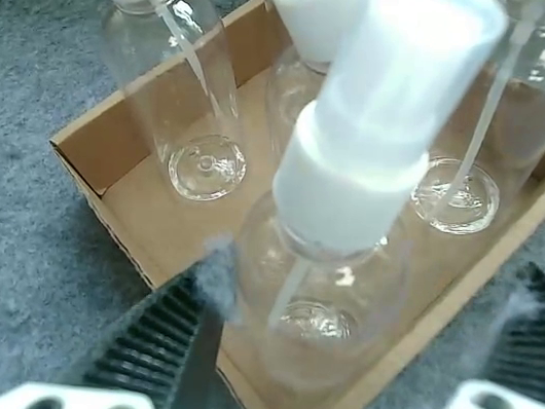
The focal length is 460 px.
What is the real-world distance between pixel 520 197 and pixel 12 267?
0.23m

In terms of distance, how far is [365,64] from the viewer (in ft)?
0.21

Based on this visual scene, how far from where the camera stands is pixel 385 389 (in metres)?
0.17

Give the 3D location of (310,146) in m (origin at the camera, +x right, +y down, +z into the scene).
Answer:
(0.006, -0.009, 0.075)

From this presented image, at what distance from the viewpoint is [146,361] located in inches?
3.55

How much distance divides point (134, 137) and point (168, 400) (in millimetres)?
159

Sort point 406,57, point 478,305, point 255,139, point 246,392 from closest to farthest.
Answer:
point 406,57
point 246,392
point 478,305
point 255,139

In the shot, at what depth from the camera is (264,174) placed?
219mm

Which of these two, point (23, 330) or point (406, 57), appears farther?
point (23, 330)

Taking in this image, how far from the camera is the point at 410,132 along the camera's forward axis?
70 mm

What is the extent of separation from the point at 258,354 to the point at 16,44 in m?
0.24

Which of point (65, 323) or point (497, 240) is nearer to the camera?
point (497, 240)

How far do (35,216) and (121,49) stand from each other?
11.1 centimetres

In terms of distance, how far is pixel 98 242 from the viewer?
0.693 ft

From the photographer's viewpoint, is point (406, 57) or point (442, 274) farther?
point (442, 274)

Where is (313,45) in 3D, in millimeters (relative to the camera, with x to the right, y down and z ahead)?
(10, -39, 113)

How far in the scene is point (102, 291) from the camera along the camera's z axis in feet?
0.66

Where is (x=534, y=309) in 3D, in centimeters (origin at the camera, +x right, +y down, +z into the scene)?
(5.2, 2.1, 9.6)

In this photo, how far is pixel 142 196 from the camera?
21.8 cm

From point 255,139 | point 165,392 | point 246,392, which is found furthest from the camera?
point 255,139

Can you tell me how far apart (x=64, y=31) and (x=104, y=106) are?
12.0 centimetres

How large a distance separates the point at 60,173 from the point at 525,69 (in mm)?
205

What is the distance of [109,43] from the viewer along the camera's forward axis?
0.15 m
